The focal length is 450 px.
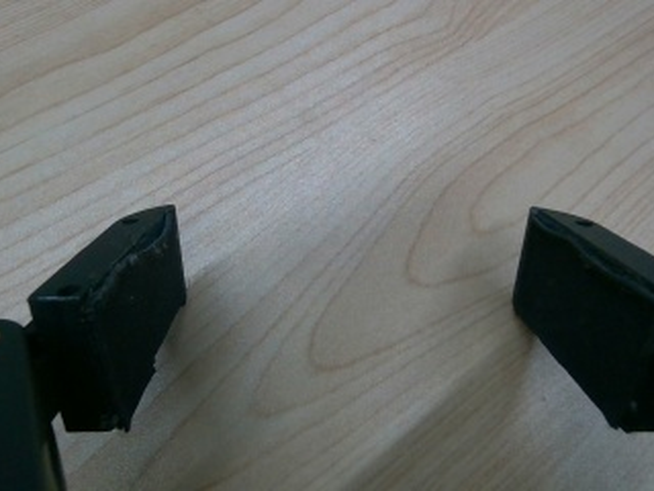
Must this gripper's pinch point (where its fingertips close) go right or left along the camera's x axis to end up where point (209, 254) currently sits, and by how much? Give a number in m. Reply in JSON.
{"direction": "left", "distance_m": 0.031}

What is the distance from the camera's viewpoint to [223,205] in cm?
11.1

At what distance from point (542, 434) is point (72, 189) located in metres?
0.123

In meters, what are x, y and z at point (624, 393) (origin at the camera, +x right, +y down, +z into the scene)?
(0.046, 0.023, 0.068)

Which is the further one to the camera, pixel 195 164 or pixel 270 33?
pixel 270 33

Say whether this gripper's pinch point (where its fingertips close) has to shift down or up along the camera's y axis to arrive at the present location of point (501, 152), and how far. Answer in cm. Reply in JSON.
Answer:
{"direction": "up", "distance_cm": 2.1}

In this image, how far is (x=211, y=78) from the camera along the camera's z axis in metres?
0.128

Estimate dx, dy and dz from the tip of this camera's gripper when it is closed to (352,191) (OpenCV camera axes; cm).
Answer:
(0.4, -0.9, 0.6)

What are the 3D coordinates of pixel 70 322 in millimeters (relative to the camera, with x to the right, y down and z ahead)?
(-35, 10, 60)

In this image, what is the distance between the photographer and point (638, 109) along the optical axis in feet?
0.419

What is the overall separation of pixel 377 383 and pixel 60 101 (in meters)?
0.115

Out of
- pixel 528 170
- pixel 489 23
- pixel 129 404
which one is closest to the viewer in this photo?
pixel 129 404

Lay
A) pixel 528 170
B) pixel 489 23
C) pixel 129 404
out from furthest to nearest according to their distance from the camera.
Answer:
pixel 489 23 → pixel 528 170 → pixel 129 404

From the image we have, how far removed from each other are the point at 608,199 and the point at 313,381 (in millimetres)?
88

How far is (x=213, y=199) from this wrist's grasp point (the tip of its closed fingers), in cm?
3.2

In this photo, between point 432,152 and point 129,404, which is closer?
point 129,404

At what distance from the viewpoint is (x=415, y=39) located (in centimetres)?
13.7

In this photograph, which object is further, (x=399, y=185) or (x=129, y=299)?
(x=399, y=185)

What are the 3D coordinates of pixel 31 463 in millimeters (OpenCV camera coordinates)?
(-30, 22, 44)

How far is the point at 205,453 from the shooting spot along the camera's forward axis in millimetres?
87

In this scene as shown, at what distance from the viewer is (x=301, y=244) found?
107mm

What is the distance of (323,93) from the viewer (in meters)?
0.127

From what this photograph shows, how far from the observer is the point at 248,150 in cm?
11.8

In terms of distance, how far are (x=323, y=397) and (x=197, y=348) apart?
0.029 metres

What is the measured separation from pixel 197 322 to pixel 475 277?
0.065 meters

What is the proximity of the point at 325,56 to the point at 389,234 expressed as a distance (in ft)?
0.202

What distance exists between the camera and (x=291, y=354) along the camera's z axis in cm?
9.6
